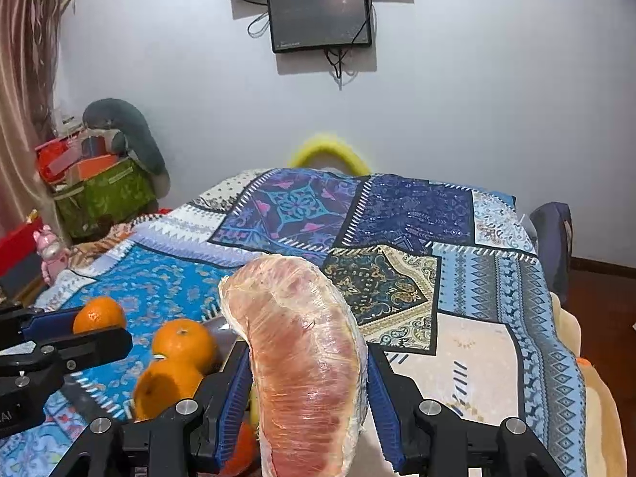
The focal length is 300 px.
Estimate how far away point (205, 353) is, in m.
0.256
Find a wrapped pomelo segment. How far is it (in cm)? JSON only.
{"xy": [302, 369], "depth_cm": 10.1}
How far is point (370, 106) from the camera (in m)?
1.049
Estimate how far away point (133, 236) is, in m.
0.482
